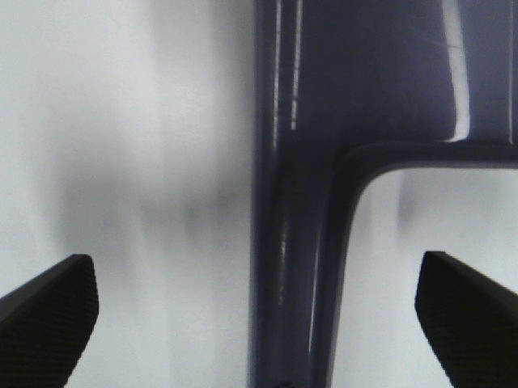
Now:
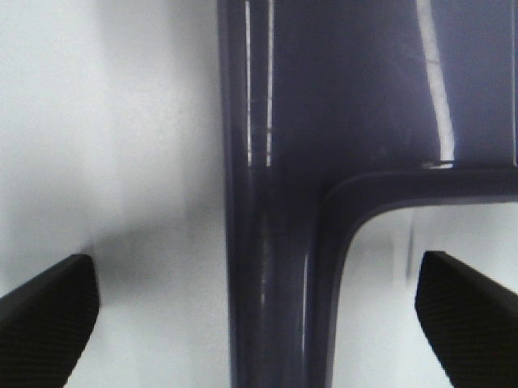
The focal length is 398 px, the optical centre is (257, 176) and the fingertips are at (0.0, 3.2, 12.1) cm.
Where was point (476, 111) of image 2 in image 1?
[479, 90]
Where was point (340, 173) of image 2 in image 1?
[354, 141]
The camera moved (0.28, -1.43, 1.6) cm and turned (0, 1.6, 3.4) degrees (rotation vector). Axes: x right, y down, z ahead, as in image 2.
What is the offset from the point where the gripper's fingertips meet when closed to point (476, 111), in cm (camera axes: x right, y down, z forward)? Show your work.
Match in image 1: (479, 90)
Lens distortion: small
With the camera's turn undone = (479, 90) rotated by (0, -1.6, -3.4) degrees = (459, 79)
Parallax in y = 79 - 111 = -32 px
Pixels from centre = 79 - 176 = -97 px
Depth = (focal length * move down - pixels from centre * move ahead) / parallax = (398 * (-1.43) - (-97) * 1.6) / (-32) = (-569.14 - (-155.2)) / (-32) = -413.94 / (-32) = 12.9 cm
Right of the camera = (x - centre x) * depth / focal length = (476 - 257) * 12.9 / 398 = 7.1 cm
Down from the camera = (y - centre y) * depth / focal length = (111 - 176) * 12.9 / 398 = -2.1 cm
From the fingertips = (right, down, depth) - fingertips = (7.1, -2.1, 12.9) - (0.0, 3.2, 12.1) = (7.1, -5.3, 0.8) cm
Between the fingers? no
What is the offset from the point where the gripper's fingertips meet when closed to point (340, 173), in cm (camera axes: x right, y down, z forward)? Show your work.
Match in image 1: (354, 141)
Lens distortion: small
With the camera's turn undone = (354, 141) rotated by (0, -1.6, -3.4) degrees = (340, 136)
Parallax in y = 136 - 173 = -37 px
Pixels from centre = 136 - 176 = -40 px
Depth = (focal length * move down - pixels from centre * move ahead) / parallax = (398 * (-1.43) - (-40) * 1.6) / (-37) = (-569.14 - (-64)) / (-37) = -505.14 / (-37) = 13.7 cm
Right of the camera = (x - centre x) * depth / focal length = (340 - 257) * 13.7 / 398 = 2.9 cm
Down from the camera = (y - centre y) * depth / focal length = (173 - 176) * 13.7 / 398 = -0.1 cm
From the fingertips = (right, down, depth) - fingertips = (2.9, -0.1, 13.7) - (0.0, 3.2, 12.1) = (2.9, -3.3, 1.6) cm
Between the fingers? no
